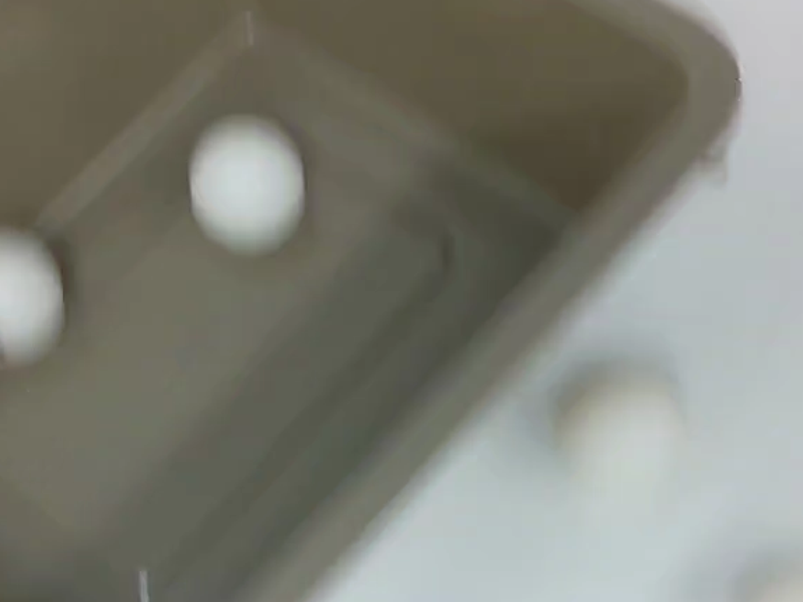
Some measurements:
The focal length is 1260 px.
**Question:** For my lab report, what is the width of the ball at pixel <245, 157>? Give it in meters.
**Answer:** 0.039 m.

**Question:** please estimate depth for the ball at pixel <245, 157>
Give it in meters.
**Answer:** 0.431 m.

